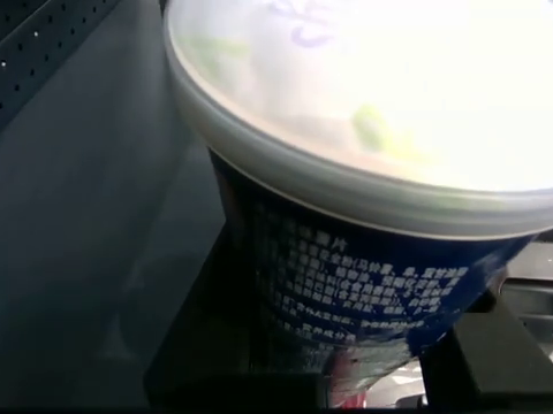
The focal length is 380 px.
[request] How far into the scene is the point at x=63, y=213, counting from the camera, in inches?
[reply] 11.2 inches
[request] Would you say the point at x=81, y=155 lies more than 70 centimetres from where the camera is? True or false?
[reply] false
